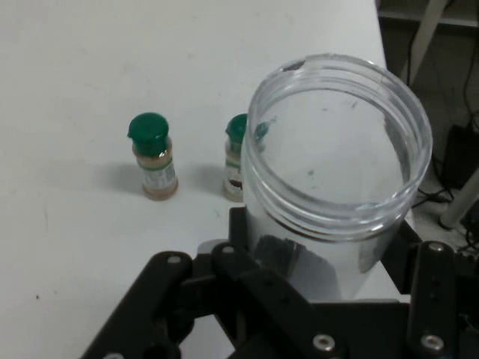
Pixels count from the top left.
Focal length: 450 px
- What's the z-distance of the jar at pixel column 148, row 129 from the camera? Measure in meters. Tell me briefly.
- I'd say 0.412 meters.
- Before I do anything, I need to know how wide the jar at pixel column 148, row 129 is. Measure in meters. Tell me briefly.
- 0.033 meters
